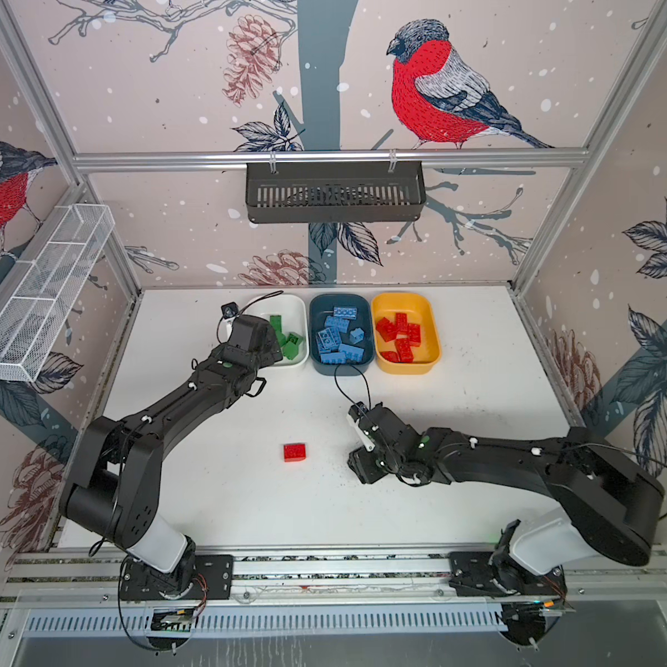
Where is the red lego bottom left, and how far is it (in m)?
(293, 452), 0.893 m
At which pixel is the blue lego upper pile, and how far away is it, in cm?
(351, 313), 115.1 cm
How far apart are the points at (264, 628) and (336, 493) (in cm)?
26.5
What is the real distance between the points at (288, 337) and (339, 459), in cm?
34.4
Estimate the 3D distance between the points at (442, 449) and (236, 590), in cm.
46.5
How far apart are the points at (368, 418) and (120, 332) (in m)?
0.819
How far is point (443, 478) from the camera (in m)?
0.622
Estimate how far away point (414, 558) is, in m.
0.780
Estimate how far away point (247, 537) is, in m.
0.807
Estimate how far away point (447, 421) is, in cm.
95.7
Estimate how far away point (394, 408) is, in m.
0.984
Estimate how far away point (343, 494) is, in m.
0.848
